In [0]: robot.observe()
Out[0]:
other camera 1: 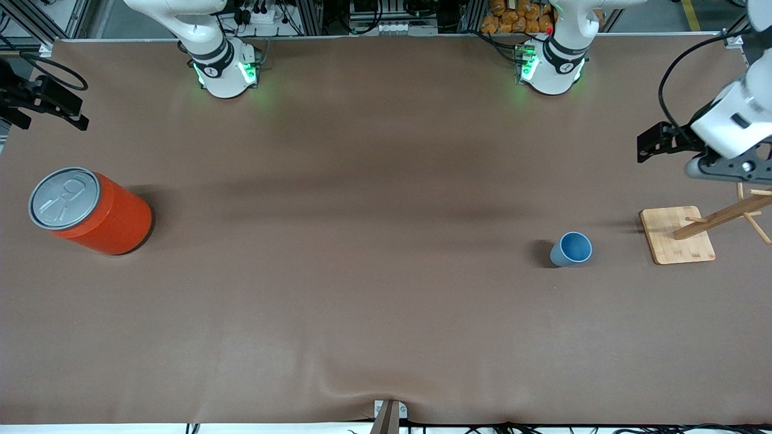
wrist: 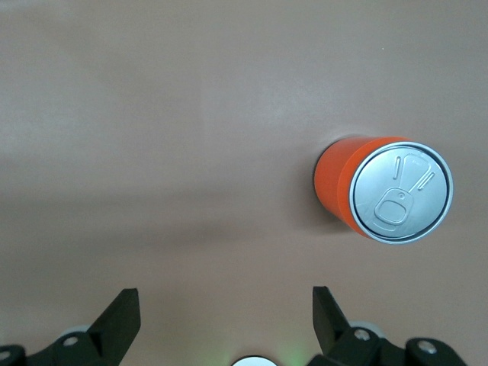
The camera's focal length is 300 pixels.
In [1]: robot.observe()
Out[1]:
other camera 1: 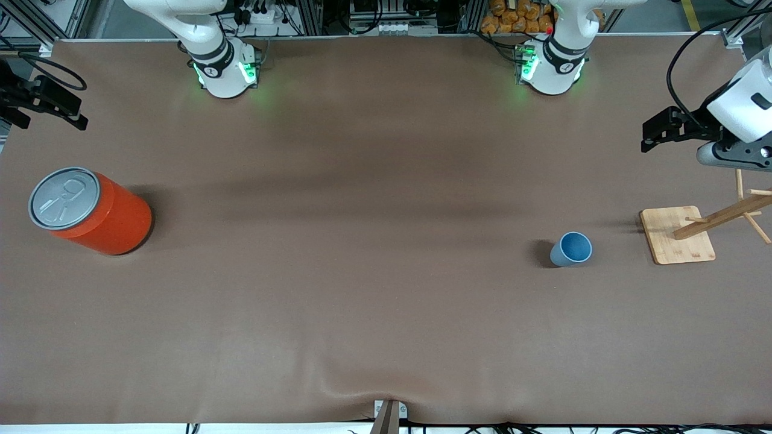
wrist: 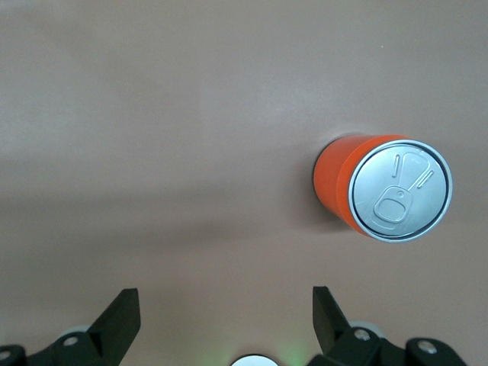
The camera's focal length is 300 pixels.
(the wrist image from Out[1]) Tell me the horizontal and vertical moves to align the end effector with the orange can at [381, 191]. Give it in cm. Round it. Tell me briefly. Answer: Translate 23 centimeters to the right and 1 centimeter up.
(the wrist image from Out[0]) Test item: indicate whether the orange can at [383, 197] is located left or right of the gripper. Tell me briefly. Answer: Hmm, right.
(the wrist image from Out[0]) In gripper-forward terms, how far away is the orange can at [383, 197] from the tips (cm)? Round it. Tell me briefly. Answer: 30 centimeters more.
